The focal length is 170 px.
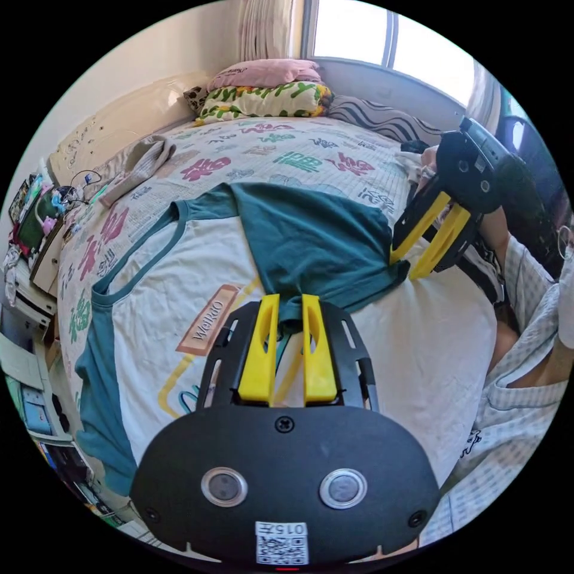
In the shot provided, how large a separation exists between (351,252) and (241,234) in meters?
0.155

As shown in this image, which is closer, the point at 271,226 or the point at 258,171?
the point at 271,226

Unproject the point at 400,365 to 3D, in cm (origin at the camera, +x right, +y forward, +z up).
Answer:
(12.8, 16.0, -8.6)

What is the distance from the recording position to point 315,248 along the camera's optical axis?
0.695 feet

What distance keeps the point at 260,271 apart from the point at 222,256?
6.1 cm

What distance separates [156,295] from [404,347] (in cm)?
32.0

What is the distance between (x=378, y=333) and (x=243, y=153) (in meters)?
0.531

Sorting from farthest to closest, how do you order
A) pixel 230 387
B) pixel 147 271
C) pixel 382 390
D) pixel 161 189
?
pixel 161 189
pixel 147 271
pixel 382 390
pixel 230 387

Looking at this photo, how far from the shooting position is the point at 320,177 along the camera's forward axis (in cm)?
30.7

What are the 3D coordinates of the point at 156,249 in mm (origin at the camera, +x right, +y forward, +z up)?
(-214, 212, 69)

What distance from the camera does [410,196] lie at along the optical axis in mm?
304

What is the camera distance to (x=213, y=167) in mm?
340

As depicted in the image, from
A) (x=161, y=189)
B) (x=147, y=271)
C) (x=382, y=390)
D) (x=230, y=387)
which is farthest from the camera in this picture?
(x=161, y=189)

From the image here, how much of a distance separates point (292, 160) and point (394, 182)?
10.71 inches

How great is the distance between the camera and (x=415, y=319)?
18.4 centimetres

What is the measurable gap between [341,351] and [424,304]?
7.98 inches

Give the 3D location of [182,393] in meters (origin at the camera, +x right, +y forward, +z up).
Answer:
(-0.116, 0.139, -0.109)

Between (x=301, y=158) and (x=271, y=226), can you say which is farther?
(x=301, y=158)

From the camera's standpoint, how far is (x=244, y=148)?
1.269 feet

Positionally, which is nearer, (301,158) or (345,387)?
(345,387)

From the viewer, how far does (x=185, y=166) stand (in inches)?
14.27

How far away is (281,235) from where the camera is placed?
221 millimetres

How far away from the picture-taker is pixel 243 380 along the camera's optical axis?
65 millimetres
